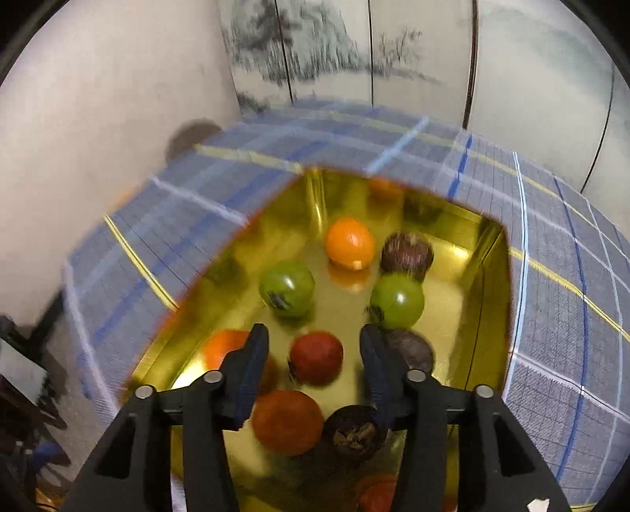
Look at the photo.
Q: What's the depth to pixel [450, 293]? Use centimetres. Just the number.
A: 16.7
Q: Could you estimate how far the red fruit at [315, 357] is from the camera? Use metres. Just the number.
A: 0.124
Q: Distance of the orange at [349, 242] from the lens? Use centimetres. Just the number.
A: 17.2
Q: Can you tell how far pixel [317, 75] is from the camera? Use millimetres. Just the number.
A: 963
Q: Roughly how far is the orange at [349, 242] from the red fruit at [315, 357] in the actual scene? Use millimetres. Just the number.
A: 86
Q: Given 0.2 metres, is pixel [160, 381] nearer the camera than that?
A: yes
